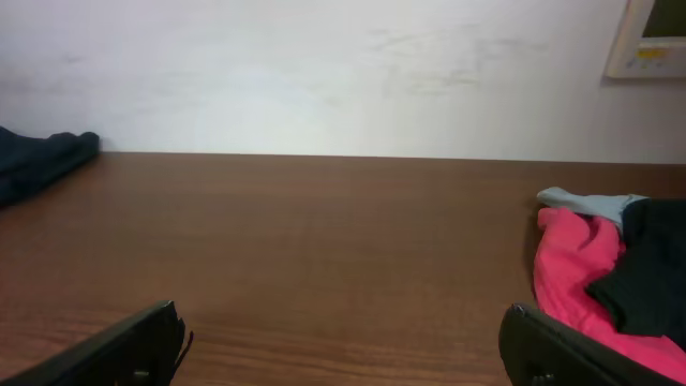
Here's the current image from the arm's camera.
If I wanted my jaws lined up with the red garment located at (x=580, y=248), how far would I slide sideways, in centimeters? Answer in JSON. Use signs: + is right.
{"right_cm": 23.5}
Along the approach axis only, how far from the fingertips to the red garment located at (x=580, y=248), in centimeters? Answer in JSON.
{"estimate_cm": 21.5}
